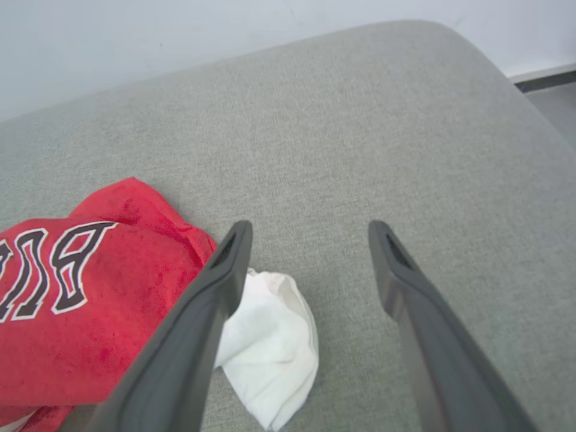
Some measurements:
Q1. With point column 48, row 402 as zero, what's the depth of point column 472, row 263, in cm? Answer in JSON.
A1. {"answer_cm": 4.1}

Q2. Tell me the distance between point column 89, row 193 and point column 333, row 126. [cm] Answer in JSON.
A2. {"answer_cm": 22.7}

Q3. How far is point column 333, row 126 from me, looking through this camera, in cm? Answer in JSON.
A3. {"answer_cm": 26.3}

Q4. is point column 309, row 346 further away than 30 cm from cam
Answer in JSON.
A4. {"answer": false}

